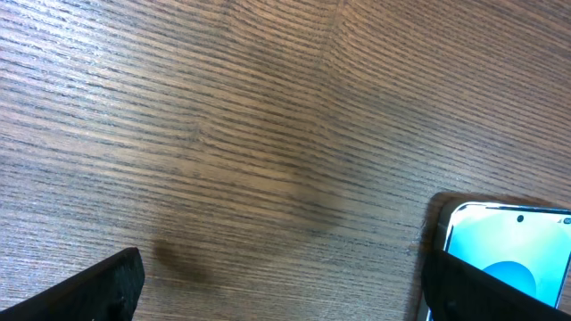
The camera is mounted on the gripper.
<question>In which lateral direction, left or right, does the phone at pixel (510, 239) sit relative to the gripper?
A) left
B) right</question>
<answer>B</answer>
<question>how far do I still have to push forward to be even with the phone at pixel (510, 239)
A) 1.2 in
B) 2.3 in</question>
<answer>A</answer>
